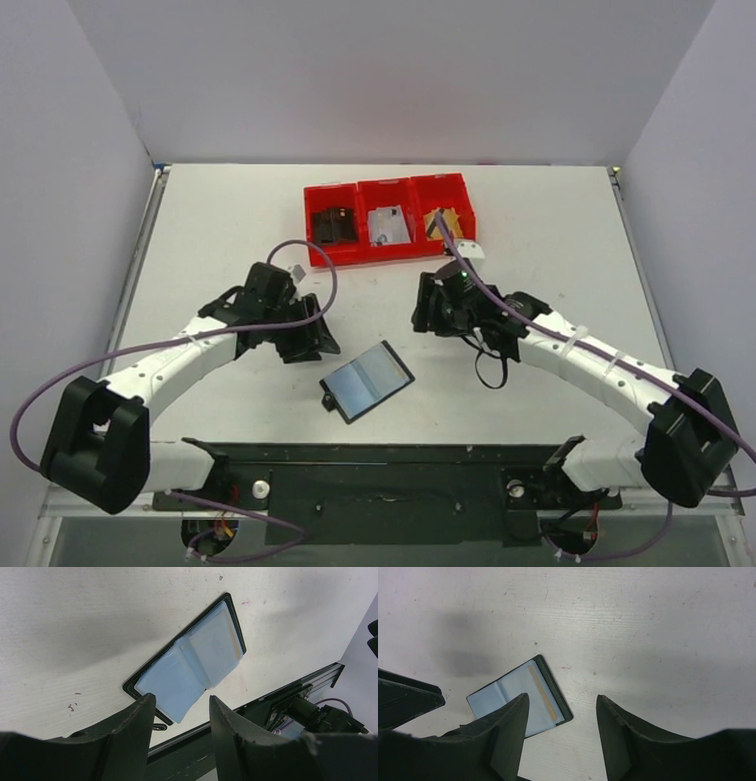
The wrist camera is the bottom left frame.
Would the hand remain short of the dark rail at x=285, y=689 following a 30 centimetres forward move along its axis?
No
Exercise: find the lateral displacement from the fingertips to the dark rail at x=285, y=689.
246 millimetres to the right
